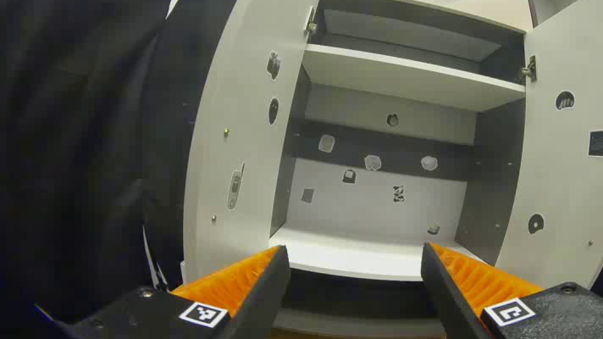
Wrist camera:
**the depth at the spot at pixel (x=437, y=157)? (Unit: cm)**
~69.4 cm

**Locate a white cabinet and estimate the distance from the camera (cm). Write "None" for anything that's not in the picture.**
(x=381, y=253), 59.4 cm

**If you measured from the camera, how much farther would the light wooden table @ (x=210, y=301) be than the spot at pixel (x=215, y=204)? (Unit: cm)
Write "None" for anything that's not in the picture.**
None

